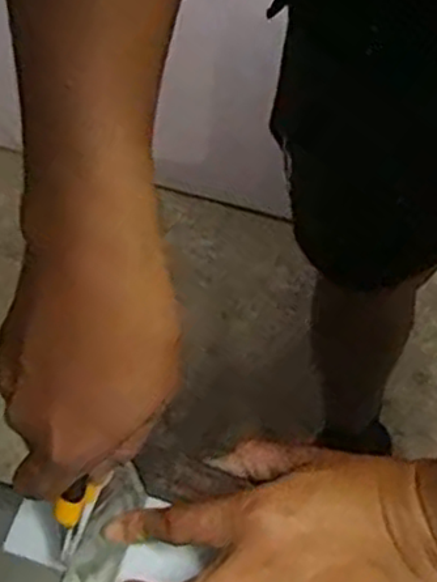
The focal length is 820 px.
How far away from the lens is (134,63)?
1.084ft

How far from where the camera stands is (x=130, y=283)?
33.3 centimetres

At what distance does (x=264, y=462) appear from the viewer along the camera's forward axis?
429 millimetres

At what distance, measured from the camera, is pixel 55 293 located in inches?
13.28

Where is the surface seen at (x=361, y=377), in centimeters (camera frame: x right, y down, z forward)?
(17.5, 10.6, 99.7)

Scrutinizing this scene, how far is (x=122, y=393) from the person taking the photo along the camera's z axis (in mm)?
344

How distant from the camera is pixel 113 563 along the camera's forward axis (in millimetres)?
419

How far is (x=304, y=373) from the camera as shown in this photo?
1.330 metres

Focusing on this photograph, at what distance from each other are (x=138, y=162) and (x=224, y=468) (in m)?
0.186

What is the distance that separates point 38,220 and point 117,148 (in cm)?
4.5

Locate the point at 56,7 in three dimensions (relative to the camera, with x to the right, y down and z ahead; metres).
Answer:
(-0.060, -0.104, 0.316)

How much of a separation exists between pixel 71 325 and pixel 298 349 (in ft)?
3.401

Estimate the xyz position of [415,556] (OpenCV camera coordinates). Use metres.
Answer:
(0.092, 0.124, 0.375)

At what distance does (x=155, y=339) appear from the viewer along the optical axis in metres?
0.341

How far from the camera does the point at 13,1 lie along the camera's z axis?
0.330 metres

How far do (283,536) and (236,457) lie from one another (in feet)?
0.221
